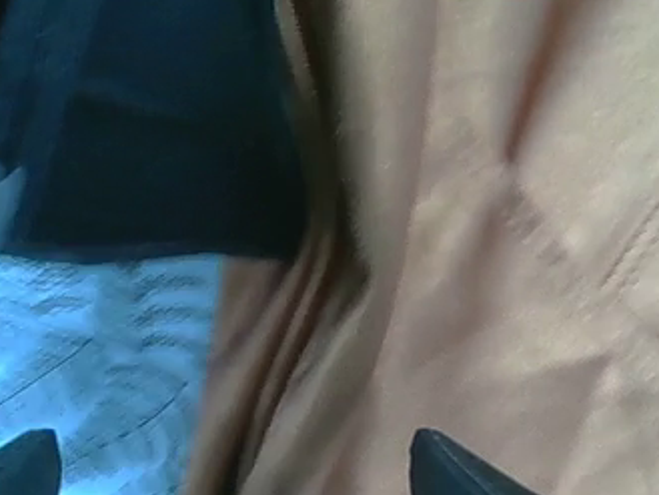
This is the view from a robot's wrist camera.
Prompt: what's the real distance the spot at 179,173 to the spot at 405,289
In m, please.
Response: Just about 0.078 m.

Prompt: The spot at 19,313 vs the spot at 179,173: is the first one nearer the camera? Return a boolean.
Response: False

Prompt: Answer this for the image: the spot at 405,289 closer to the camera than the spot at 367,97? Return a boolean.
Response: False

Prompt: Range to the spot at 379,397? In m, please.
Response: Roughly 0.187 m.

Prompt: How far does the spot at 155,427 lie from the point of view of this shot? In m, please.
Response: Estimated at 0.179 m.

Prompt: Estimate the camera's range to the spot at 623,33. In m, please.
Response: About 0.186 m.

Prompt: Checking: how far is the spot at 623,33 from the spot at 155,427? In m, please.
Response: They're about 0.137 m apart.

